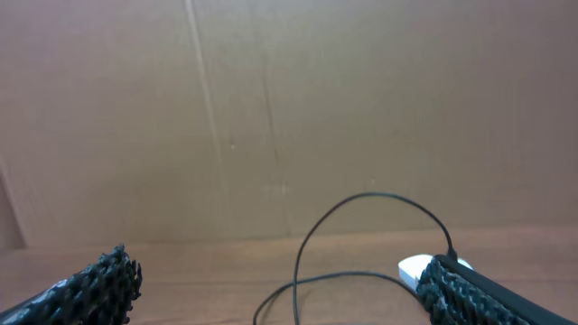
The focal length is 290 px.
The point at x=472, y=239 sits 531 mm from the camera.
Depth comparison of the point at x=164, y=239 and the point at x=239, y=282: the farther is the point at x=164, y=239.
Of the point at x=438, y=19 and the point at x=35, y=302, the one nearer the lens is the point at x=35, y=302.
